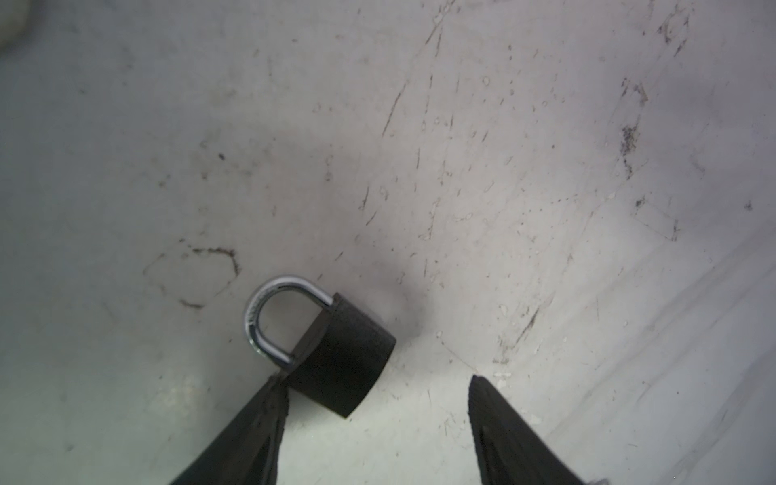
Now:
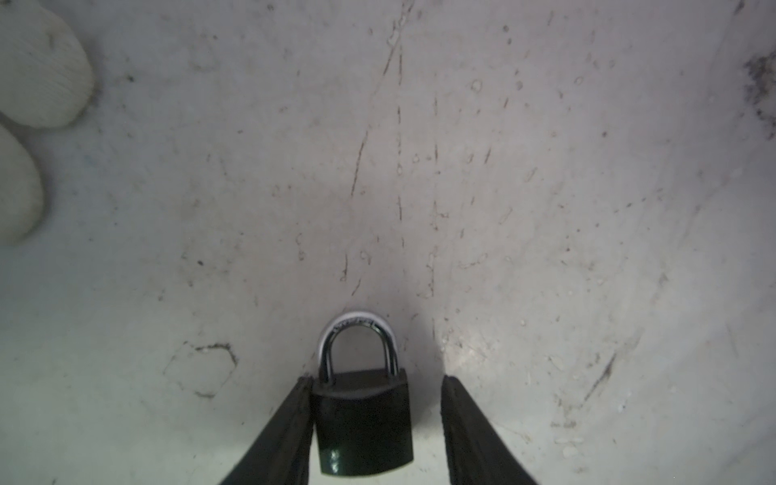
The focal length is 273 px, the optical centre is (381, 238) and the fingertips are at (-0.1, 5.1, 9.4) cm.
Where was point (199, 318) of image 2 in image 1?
[205, 216]
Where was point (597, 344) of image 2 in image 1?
[529, 299]
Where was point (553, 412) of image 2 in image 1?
[495, 350]
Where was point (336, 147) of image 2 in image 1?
[378, 88]
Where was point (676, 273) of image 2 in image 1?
[577, 255]
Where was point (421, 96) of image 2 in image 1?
[449, 73]
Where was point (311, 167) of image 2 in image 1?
[354, 98]
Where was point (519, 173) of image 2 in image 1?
[502, 157]
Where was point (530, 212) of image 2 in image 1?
[504, 189]
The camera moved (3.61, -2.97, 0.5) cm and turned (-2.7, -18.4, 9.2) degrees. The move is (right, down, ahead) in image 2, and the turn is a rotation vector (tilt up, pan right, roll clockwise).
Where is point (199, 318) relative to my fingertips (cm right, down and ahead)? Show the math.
In image 1: (205, 216)
Lens distortion: small
With the camera's turn undone = (205, 216) rotated by (2.7, 18.4, -9.2) degrees = (308, 225)
Disparity in x = 308 − 199 = 109 px
Pixels from centre = 308 − 381 = -73 px
Depth = (focal length × move right − pixels from centre × move ahead) / disparity = (273 × 3.61 − (-73) × 0.5) / 109 = (985.53 − (-36.5)) / 109 = 1022.03 / 109 = 9.4 cm
Right of the camera ≈ -6.2 cm
Down from the camera ≈ 2.5 cm
From the fingertips = (right, down, depth) − fingertips = (-6.2, 2.5, 9.4) − (-0.1, 5.1, 9.4) = (-6.1, -2.6, 0.0) cm
Between the fingers? no
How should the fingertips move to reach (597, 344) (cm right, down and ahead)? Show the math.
In image 1: (529, 299)
Lens distortion: small
With the camera's turn undone = (529, 299) rotated by (2.7, 18.4, -9.2) degrees = (680, 262)
Disparity in x = 680 − 597 = 83 px
Pixels from centre = 680 − 381 = 299 px
Depth = (focal length × move right − pixels from centre × move ahead) / disparity = (273 × 3.61 − 299 × 0.5) / 83 = (985.53 − 149.5) / 83 = 836.03 / 83 = 10.1 cm
Right of the camera ≈ 8.0 cm
Down from the camera ≈ 3.7 cm
From the fingertips = (right, down, depth) − fingertips = (8.0, 3.7, 10.1) − (-0.1, 5.1, 9.4) = (8.1, -1.4, 0.7) cm
Between the fingers? no
